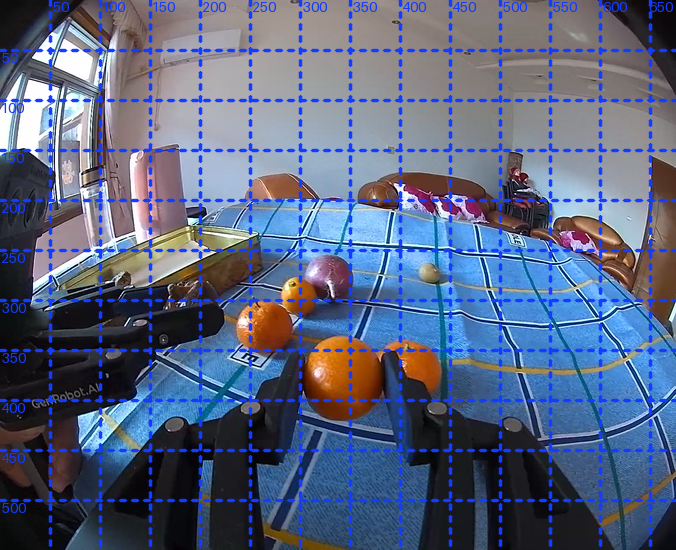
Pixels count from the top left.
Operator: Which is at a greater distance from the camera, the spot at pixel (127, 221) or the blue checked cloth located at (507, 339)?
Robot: The spot at pixel (127, 221)
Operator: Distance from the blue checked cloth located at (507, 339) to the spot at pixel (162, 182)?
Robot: 25.2 inches
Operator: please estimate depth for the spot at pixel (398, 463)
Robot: 4.9 inches
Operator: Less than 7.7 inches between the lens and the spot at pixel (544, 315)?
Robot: No
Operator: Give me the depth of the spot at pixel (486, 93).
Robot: 104.3 inches
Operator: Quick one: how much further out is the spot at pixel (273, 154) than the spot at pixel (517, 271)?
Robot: 75.7 inches
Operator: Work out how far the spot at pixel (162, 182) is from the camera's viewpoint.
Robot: 16.2 inches
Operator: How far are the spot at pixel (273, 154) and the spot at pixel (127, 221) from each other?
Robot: 60.8 inches
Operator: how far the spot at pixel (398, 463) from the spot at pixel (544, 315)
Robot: 10.4 inches
